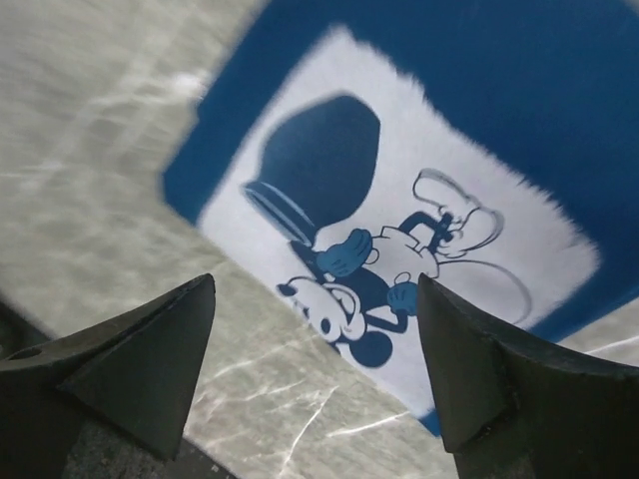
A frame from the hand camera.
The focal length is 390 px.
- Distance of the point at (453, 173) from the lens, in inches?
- 7.5 in.
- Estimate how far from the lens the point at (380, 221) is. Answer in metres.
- Its depth is about 0.200 m.
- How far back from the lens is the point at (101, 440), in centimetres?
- Looks like 7.8 cm.
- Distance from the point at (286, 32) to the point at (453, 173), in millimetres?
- Straight line: 108 mm.
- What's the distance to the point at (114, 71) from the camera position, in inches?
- It's 9.6 in away.
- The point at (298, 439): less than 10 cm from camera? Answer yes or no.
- no
